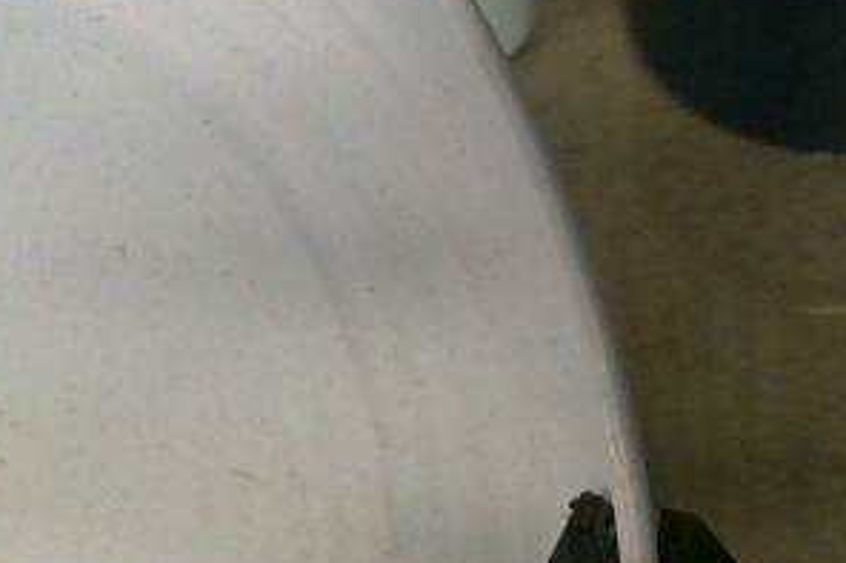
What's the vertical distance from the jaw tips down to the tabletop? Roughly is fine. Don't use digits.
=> eight inches
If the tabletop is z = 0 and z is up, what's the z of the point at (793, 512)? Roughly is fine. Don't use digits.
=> zero inches
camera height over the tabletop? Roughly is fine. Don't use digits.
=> twelve inches
